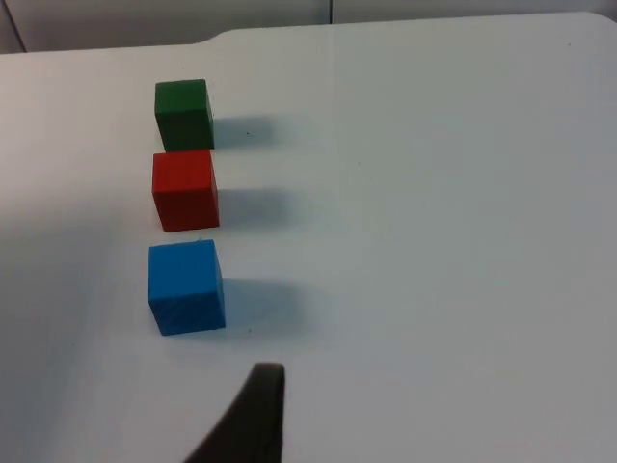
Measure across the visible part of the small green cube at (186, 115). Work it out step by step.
True size ≈ 5.0 cm
Opposite edges: (156, 118), (210, 113)
Size in pixels = √((210 - 156)² + (118 - 113)²) = 54 px
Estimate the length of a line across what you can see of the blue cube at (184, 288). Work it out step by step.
True size ≈ 6.7 cm
Opposite edges: (179, 243), (190, 331)
Size in pixels = √((190 - 179)² + (331 - 243)²) = 89 px
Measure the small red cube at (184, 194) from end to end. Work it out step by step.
True size ≈ 6.7 cm
Opposite edges: (180, 152), (188, 228)
Size in pixels = √((188 - 180)² + (228 - 152)²) = 76 px
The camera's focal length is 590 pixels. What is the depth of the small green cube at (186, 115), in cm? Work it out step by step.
Distance = focal length · true size / size in pixels = 590 · 5.0 / 54 = 54.6 cm
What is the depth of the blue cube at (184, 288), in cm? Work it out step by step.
Distance = focal length · true size / size in pixels = 590 · 6.7 / 89 = 44.4 cm
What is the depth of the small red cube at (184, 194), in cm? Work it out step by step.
Distance = focal length · true size / size in pixels = 590 · 6.7 / 76 = 52.0 cm
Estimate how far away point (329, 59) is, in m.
0.70
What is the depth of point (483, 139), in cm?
59.5
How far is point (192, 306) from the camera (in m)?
0.42
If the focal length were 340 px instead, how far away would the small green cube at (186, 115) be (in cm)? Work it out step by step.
Distance = focal length · true size / size in pixels = 340 · 5.0 / 54 = 31.5 cm
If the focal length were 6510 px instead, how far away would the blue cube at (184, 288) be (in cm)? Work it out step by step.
Distance = focal length · true size / size in pixels = 6510 · 6.7 / 89 = 490.1 cm
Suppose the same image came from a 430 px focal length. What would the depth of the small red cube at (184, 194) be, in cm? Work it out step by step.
Distance = focal length · true size / size in pixels = 430 · 6.7 / 76 = 37.9 cm
